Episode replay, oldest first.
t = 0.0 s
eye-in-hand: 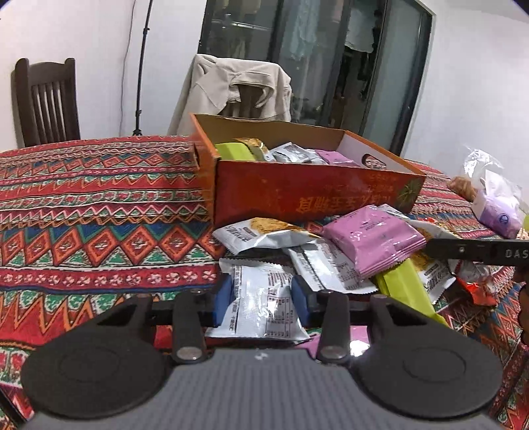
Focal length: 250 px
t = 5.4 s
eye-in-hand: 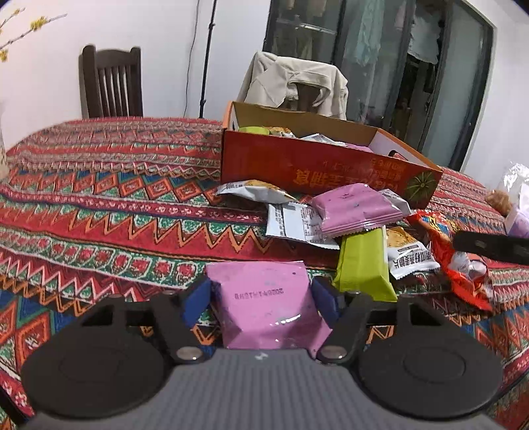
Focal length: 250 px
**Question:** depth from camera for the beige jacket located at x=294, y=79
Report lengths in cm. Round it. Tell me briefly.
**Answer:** Maybe 106 centimetres.

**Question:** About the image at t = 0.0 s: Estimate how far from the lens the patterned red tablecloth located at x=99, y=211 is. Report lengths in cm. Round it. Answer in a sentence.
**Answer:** I'd estimate 22 centimetres.

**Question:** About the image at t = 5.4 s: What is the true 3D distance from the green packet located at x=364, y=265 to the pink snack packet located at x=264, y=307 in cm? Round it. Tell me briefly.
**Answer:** Close to 8 centimetres.

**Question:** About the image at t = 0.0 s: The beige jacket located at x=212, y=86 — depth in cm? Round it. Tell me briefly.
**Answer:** Around 99 centimetres.

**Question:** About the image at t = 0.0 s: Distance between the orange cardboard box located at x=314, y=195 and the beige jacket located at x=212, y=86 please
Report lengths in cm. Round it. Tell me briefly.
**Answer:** About 98 centimetres.

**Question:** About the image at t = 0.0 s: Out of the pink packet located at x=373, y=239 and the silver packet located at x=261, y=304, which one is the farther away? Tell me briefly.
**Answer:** The pink packet, by depth.

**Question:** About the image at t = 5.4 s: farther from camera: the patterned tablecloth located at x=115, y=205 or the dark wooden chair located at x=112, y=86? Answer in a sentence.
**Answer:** The dark wooden chair sits farther back.

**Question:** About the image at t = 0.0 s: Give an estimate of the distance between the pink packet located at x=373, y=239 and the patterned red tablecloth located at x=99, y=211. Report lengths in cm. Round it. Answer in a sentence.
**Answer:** My estimate is 27 centimetres.

